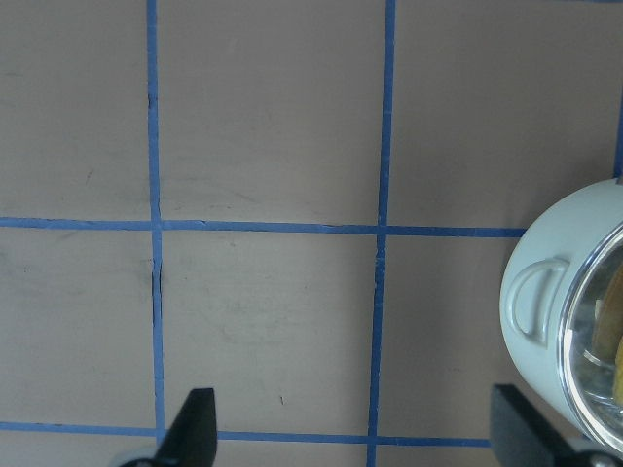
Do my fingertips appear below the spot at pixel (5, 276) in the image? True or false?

True

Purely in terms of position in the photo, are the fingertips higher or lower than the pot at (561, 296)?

Lower

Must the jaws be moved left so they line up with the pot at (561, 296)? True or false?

False

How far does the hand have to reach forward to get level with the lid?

20.0 centimetres

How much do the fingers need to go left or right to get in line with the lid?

21.8 centimetres to the right

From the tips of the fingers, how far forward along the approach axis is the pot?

18.2 centimetres

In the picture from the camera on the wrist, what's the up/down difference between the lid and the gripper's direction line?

9.7 centimetres down

